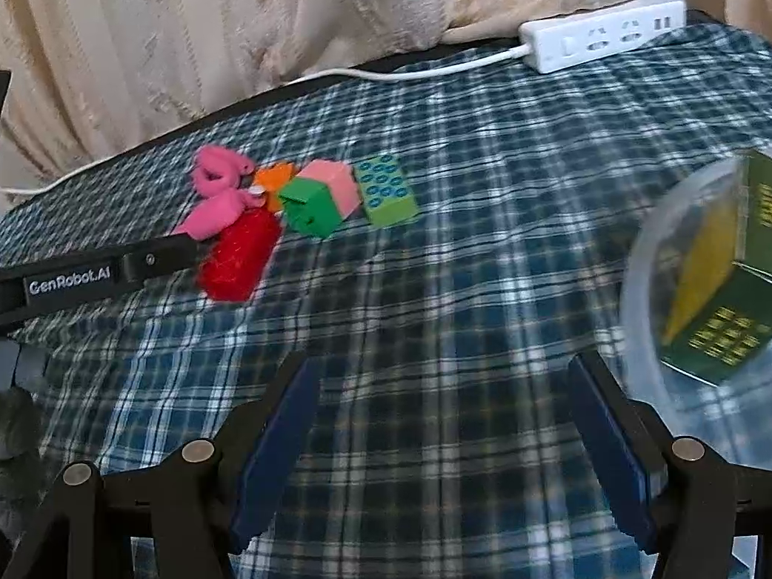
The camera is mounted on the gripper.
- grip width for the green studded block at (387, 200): 2.9 centimeters
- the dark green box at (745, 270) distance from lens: 11.3 centimeters
